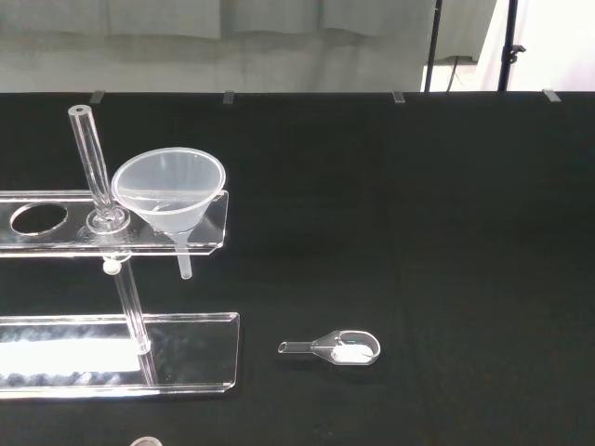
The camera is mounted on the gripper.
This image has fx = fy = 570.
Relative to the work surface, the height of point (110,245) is 18 centimeters.
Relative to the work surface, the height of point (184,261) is 14 centimeters.
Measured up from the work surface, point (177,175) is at 20 centimeters.
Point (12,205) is 18 centimeters above the work surface.
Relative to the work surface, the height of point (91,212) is 18 centimeters.
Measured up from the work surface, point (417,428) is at 0 centimeters.
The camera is 50 centimeters above the work surface.
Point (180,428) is 0 centimeters above the work surface.
